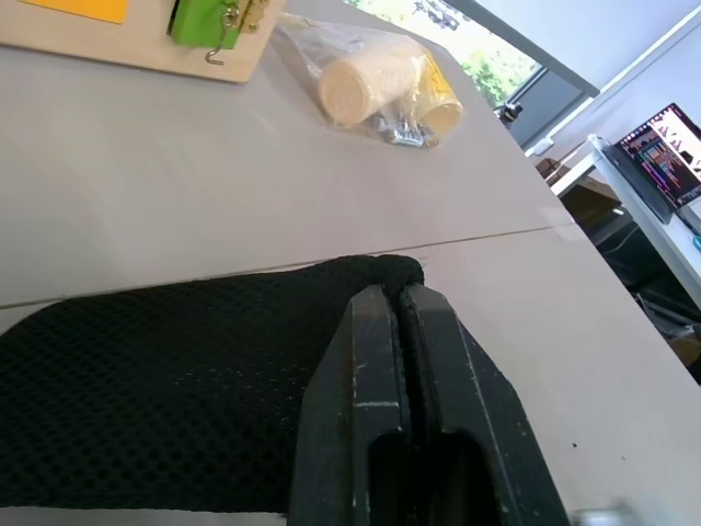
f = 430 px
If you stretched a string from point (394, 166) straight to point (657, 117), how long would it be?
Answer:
114.0 cm
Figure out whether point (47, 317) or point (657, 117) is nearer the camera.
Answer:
Point (47, 317)
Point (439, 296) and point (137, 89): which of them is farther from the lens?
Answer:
Point (137, 89)
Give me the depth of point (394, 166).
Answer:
36.0 cm
